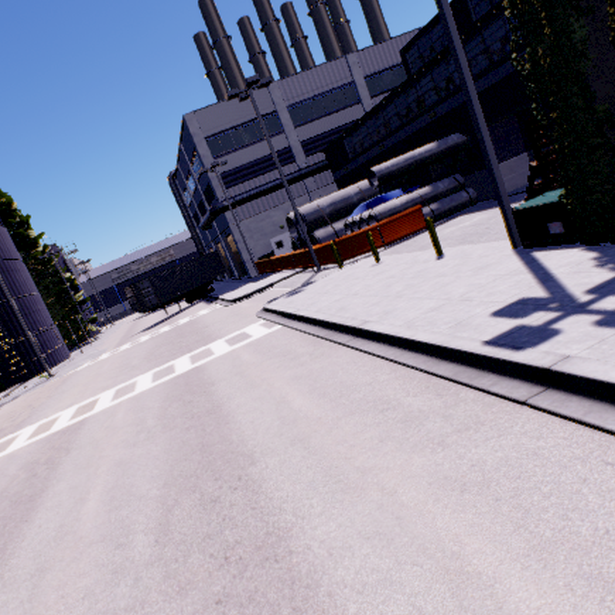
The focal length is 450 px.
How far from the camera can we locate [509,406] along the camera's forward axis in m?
5.31

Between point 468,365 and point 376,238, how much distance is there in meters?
17.0

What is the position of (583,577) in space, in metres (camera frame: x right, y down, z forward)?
(1.75, 1.73, 3.03)

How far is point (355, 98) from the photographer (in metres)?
43.9

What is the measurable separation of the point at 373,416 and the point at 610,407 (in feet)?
8.59

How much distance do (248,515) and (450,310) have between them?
5435 mm

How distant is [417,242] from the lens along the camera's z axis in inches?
804

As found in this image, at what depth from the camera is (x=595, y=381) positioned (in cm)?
473

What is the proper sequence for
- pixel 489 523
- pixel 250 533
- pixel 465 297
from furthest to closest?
pixel 465 297 → pixel 250 533 → pixel 489 523

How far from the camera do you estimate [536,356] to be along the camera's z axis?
18.3 feet

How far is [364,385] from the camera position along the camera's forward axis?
7.43m

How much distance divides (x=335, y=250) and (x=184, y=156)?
3132cm

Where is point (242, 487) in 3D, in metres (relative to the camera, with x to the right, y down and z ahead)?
(-0.84, 2.30, 5.62)

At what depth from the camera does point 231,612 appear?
3653 mm

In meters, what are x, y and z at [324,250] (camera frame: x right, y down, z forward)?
(0.81, -3.02, 24.90)

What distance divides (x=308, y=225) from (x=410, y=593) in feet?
90.8

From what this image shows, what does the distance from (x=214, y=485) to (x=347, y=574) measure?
9.06 feet

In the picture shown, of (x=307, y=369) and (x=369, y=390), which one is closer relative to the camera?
(x=369, y=390)

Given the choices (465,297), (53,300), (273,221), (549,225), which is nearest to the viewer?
(465,297)

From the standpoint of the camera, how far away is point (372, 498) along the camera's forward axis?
452 centimetres

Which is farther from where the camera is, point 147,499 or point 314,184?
point 314,184

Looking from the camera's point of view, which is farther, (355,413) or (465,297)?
(465,297)

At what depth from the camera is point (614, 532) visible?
3.29 m
